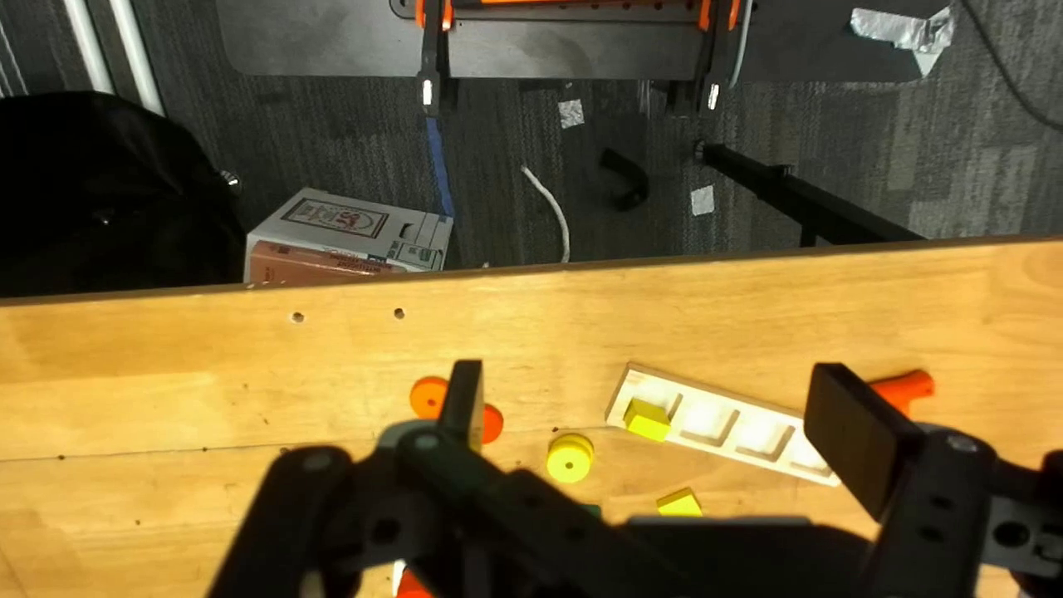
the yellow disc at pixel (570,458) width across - 1.5 inches
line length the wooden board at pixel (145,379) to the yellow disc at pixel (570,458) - 14.1 inches
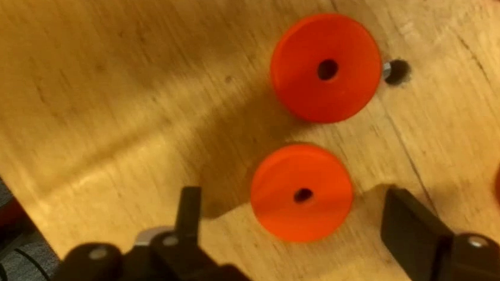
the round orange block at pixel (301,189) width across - 1.5 inches
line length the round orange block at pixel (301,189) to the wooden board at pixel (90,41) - 3.7 inches
